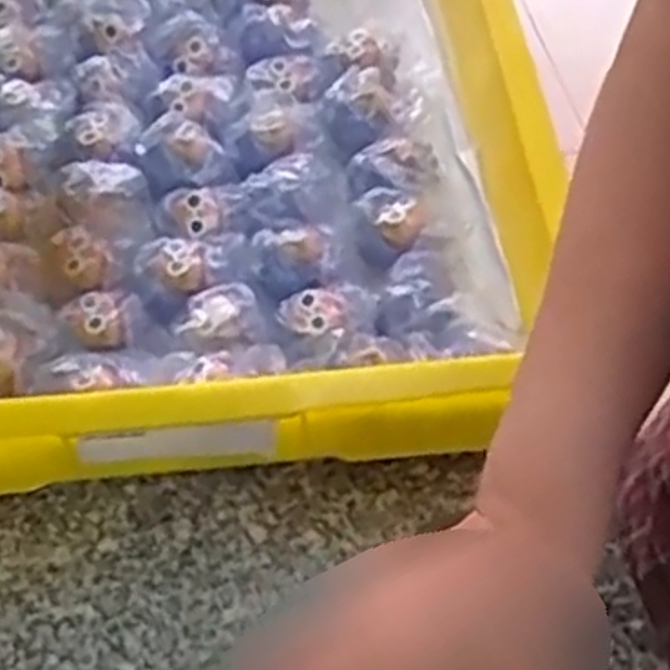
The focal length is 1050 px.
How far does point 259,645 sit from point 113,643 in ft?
0.421

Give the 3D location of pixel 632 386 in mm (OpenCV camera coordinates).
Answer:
(108, 19, 388)

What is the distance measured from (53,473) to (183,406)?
99mm

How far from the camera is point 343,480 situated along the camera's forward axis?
552mm

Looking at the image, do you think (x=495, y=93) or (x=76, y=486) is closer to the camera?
(x=76, y=486)

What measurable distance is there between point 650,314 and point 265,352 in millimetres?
211

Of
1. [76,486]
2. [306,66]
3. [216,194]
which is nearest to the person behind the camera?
[76,486]

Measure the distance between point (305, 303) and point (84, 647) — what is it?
20.7 cm

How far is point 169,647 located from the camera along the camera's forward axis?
0.503m

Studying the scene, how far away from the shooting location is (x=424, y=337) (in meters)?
0.553

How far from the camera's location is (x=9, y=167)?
2.003ft

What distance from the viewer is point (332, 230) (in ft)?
2.027

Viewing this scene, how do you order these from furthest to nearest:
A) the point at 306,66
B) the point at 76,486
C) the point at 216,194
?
the point at 306,66
the point at 216,194
the point at 76,486

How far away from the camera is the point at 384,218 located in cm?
59.2

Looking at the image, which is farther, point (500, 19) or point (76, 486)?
point (500, 19)

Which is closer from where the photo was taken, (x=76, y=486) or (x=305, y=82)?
(x=76, y=486)

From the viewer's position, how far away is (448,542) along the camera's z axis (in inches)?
16.85

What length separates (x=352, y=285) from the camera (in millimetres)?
570

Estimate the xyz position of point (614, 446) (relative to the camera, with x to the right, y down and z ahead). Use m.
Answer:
(0.101, 0.041, 0.383)

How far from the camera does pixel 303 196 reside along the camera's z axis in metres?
0.603

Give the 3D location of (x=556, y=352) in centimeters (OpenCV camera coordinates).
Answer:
(8.1, 0.7, 39.1)

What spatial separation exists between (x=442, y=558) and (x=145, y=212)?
0.931 ft

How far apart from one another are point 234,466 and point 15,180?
0.706 feet
